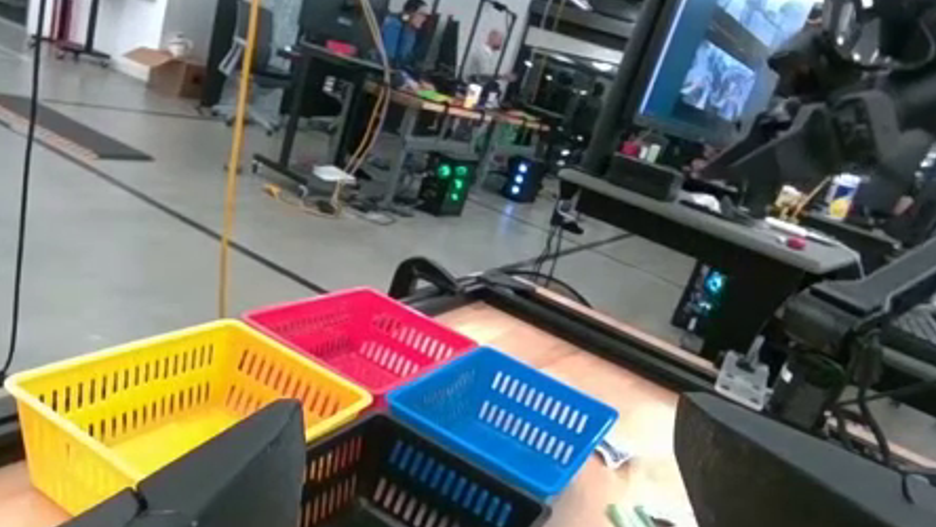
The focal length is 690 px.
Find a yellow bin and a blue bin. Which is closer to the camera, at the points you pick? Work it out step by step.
Yellow bin: at (129, 405), depth ≈ 36.3 cm
Blue bin: at (494, 410), depth ≈ 51.4 cm
Compare the depths: 36.3 < 51.4
Closer: yellow bin
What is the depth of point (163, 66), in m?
4.780
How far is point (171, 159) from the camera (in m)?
3.761
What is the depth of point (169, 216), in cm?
301.4
